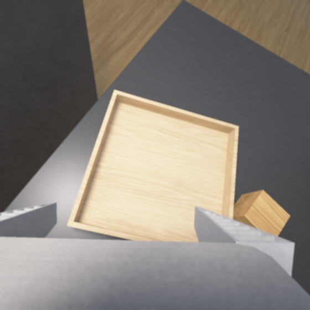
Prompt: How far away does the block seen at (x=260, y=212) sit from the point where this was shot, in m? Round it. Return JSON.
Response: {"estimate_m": 0.30}

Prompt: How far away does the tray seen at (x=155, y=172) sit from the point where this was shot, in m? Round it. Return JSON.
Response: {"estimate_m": 0.34}

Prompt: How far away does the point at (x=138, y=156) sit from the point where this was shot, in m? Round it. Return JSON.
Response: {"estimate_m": 0.34}

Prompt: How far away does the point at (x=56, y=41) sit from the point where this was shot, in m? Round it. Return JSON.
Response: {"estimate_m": 0.67}

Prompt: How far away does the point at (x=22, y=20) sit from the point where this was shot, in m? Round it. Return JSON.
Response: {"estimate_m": 0.52}

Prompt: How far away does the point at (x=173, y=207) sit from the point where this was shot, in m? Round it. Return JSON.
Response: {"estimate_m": 0.33}

